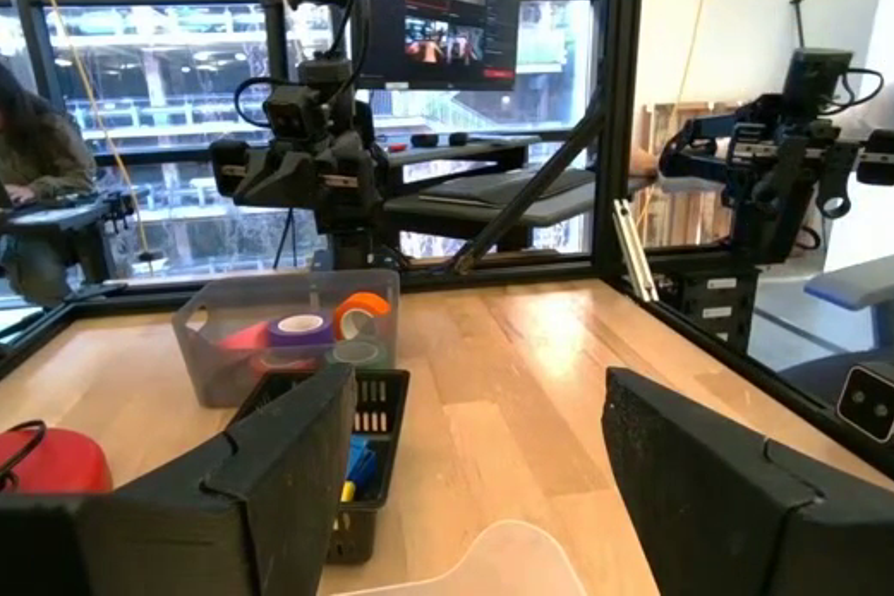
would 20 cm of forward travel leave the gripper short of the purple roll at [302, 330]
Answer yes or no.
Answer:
Yes
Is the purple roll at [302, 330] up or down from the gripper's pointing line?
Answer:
Down
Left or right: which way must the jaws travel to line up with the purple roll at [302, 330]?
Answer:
Left
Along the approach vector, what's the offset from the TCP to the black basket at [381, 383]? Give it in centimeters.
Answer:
Approximately 28.1 cm
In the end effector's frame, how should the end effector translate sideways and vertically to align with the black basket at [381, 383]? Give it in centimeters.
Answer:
4.3 cm left, 15.7 cm down
